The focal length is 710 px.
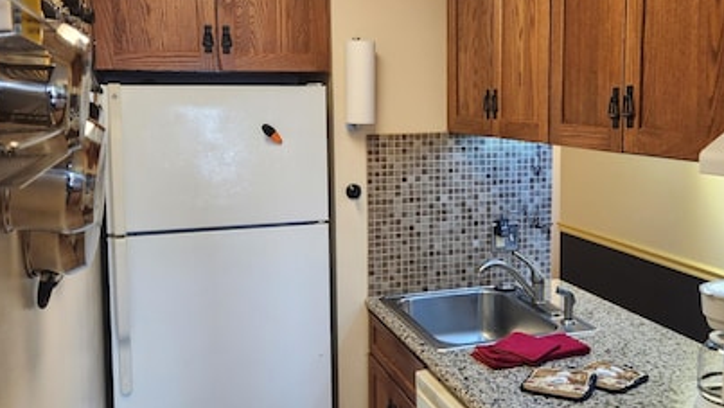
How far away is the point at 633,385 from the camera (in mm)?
1842

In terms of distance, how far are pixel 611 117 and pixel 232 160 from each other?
1.31 metres

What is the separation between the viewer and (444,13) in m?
2.72

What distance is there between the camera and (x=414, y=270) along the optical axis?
2.81 metres

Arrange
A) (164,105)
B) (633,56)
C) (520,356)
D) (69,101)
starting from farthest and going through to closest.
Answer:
(164,105) > (520,356) > (633,56) > (69,101)

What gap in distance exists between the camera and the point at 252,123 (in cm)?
249

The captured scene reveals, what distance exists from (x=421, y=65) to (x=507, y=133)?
1.84ft

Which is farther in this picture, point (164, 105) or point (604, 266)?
point (604, 266)

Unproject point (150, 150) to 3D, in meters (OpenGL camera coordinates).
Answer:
(-0.71, 0.18, -2.41)

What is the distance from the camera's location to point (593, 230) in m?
3.73

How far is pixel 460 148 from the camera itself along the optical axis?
9.16 feet

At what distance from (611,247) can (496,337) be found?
1157mm

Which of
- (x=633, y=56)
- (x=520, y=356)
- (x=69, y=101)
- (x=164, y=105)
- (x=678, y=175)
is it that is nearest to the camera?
(x=69, y=101)

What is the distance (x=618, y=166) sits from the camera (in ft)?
11.7

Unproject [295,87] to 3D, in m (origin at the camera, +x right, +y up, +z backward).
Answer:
(-0.24, 0.42, -2.53)

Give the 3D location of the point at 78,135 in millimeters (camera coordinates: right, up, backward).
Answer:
(-411, 101, -1054)

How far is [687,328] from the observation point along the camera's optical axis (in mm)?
2971

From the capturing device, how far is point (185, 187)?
97.1 inches

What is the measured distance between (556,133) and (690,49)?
609 millimetres

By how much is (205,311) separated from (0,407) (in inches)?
53.5

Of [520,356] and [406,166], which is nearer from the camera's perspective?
[520,356]

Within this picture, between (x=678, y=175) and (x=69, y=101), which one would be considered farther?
(x=678, y=175)

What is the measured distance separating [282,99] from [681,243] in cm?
193
